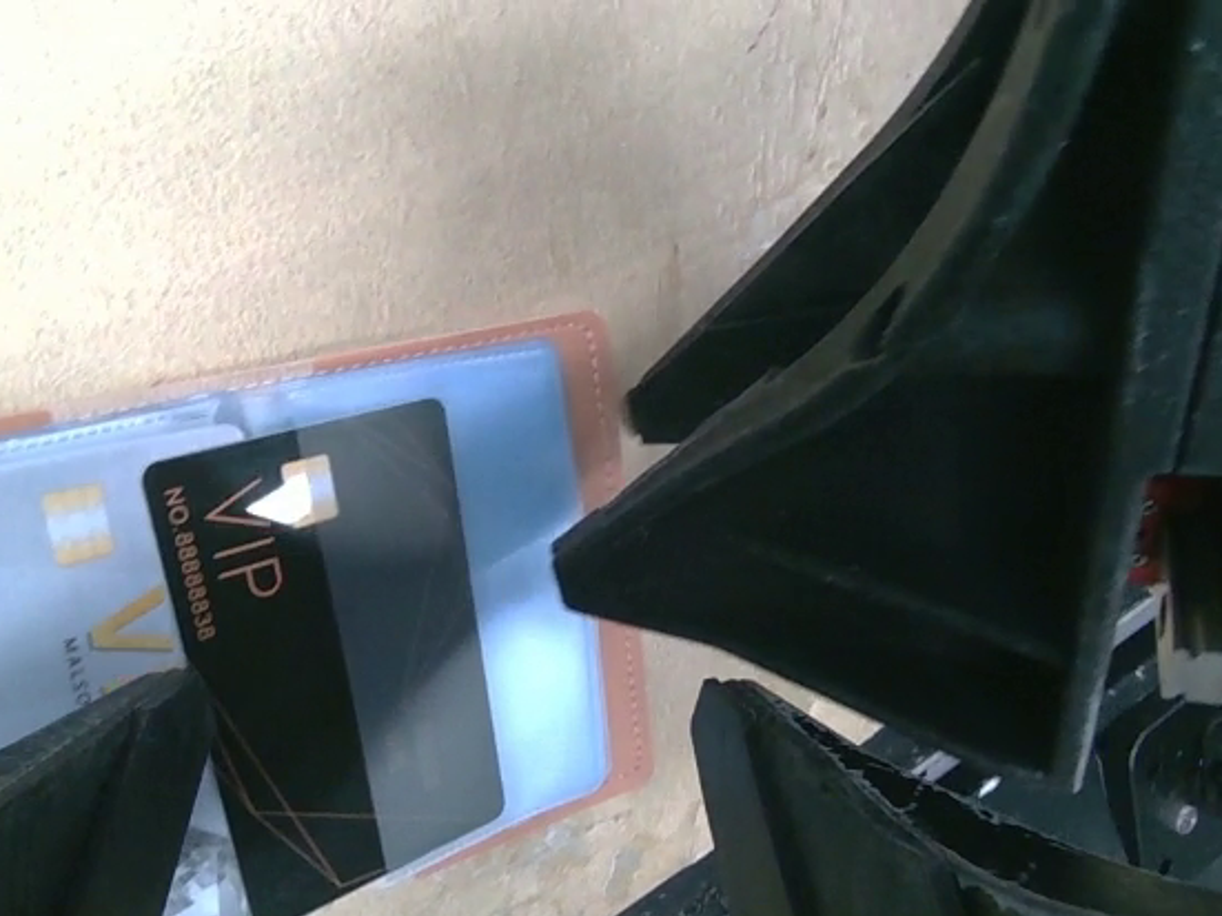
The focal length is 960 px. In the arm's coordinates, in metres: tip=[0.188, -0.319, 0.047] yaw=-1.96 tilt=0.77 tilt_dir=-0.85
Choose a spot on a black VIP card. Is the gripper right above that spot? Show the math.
Black VIP card: at (309, 531)
Where the gripper would land: (394, 653)
Gap right in the image ~ -0.015 m
Gap up in the image ~ 0.024 m
Image right, in the arm's axes = (cos(yaw), sin(yaw)) = (cos(-1.96), sin(-1.96)) = (-0.379, -0.925)
Image up, in the arm's axes = (-sin(yaw), cos(yaw)) = (0.925, -0.379)
Move = gap right * image right + gap up * image up = -0.015 * (-0.379, -0.925) + 0.024 * (0.925, -0.379) = (0.028, 0.005) m
Goal = tip + move = (0.188, -0.319) + (0.028, 0.005) = (0.216, -0.314) m
Distance to move = sqrt(0.028**2 + 0.005**2) = 0.028 m
Lined up (within 0.02 m)? 0.028 >= 0.02, so no
